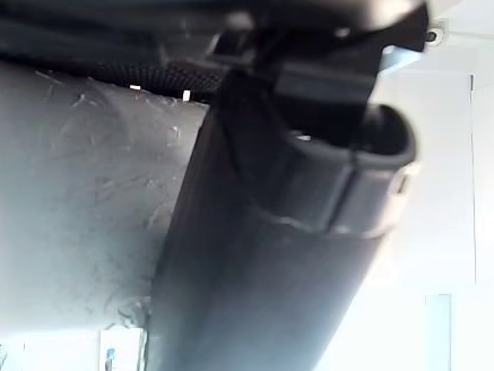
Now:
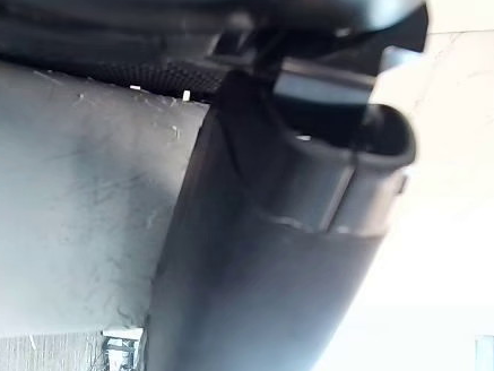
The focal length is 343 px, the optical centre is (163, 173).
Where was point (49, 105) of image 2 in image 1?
moved
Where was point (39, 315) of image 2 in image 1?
moved
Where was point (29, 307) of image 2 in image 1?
moved
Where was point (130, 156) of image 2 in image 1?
moved
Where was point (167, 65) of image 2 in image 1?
on the gripper
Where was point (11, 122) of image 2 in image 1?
moved
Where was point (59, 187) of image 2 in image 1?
moved
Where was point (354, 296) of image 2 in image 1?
on the gripper
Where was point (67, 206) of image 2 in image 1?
moved
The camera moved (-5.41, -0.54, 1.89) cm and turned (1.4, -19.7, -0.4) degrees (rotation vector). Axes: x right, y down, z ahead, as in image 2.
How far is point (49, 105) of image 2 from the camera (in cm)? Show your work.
In image 1: it moved, so can't triangulate
Depth ≈ 8.2 cm
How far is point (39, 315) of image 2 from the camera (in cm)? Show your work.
In image 1: it moved, so can't triangulate
Depth ≈ 8.4 cm
